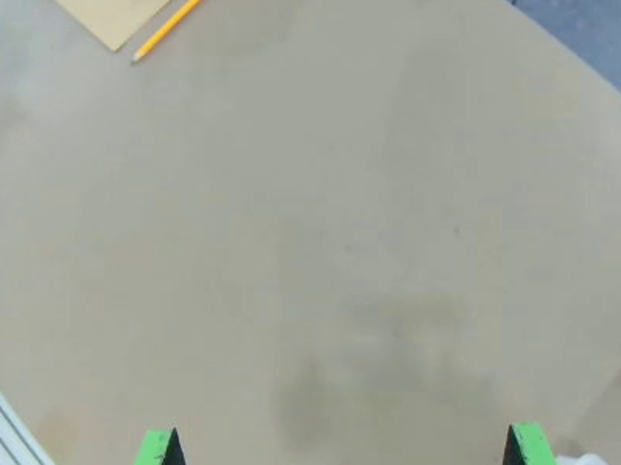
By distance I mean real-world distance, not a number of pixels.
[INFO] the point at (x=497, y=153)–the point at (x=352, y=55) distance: 15.6 centimeters.
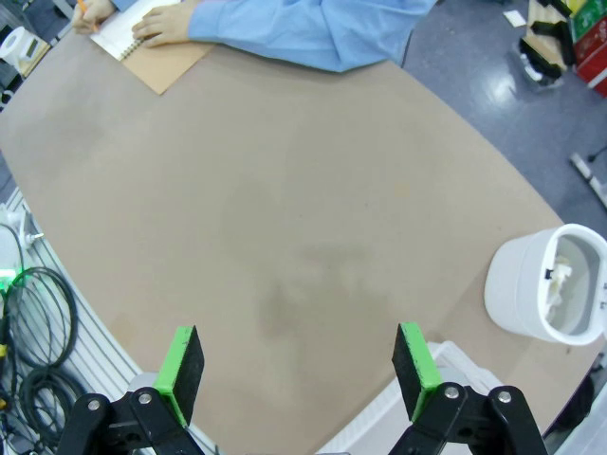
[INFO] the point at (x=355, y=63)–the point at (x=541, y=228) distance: 37.3 centimeters.
